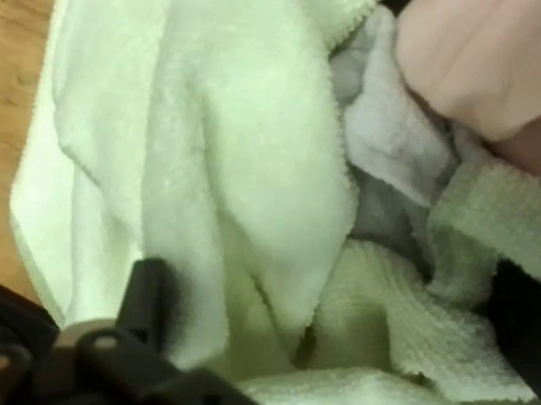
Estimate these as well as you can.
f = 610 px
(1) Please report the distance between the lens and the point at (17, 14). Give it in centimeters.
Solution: 23.2 cm
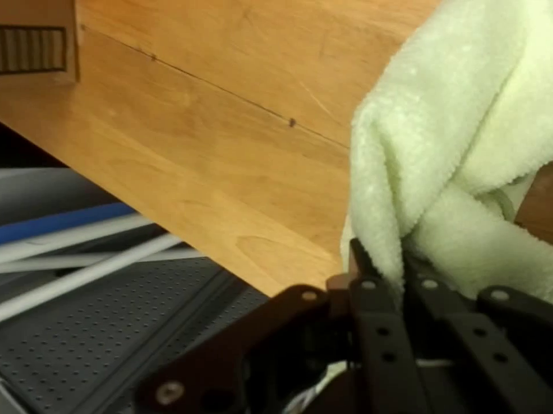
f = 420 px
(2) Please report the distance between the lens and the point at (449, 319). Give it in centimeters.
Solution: 9.7 cm
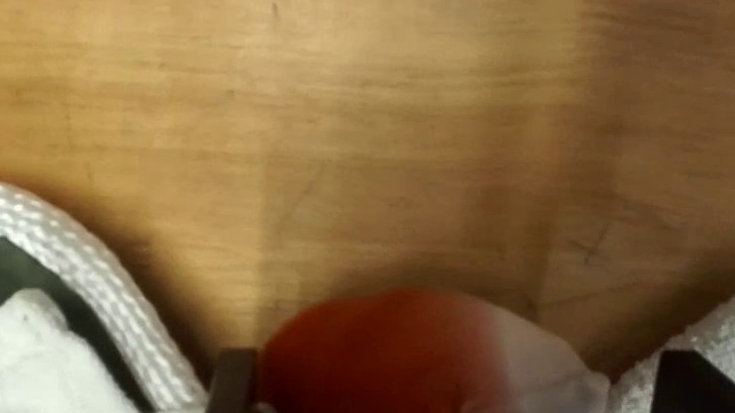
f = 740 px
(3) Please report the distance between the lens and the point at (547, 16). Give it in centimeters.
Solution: 18.0 cm
